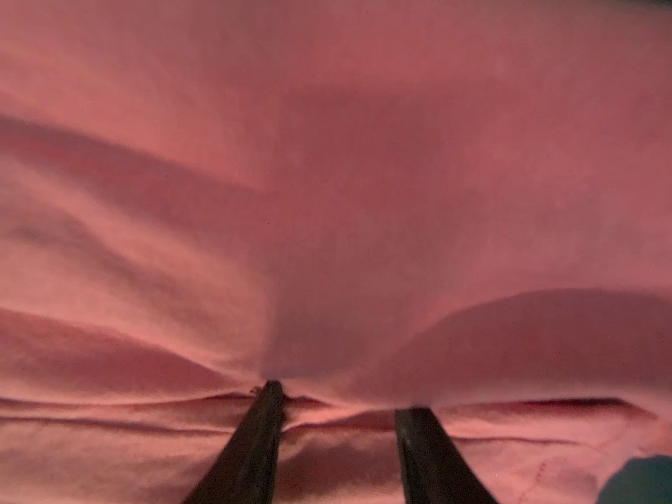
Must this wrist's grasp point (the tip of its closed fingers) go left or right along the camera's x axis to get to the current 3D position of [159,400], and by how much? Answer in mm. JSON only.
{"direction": "left", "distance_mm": 56}

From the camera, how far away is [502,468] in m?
0.105

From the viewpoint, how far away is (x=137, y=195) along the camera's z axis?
71 millimetres

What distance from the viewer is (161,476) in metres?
0.105

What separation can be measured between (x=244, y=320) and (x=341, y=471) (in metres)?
0.061

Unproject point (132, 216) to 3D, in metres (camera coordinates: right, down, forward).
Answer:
(-0.053, -0.009, 0.072)

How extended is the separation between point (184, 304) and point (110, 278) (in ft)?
0.066

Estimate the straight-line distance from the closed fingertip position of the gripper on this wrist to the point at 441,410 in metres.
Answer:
0.037

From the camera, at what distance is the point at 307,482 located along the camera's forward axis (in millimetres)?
100

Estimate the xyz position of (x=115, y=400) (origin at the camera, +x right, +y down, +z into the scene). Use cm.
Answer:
(-7.2, 4.5, 9.3)

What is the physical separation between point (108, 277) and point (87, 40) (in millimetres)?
53

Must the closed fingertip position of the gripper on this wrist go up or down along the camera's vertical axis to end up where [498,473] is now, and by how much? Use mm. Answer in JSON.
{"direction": "down", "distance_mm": 28}

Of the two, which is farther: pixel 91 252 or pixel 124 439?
pixel 124 439

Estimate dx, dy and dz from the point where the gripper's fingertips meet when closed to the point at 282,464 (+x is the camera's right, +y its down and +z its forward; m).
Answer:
(-0.016, 0.023, 0.005)

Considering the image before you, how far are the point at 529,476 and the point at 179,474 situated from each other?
127mm

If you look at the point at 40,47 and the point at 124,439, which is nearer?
the point at 40,47

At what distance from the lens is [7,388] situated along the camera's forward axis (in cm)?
8.8

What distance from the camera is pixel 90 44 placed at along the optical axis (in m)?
0.059

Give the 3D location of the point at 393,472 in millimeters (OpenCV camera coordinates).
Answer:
(20, 70, 100)

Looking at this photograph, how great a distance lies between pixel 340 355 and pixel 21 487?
0.126 m

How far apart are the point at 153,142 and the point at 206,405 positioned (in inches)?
3.16

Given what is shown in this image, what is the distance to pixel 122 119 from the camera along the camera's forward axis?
2.60 inches

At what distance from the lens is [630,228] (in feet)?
0.244

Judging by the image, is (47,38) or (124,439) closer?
(47,38)

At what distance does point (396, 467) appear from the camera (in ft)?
0.330
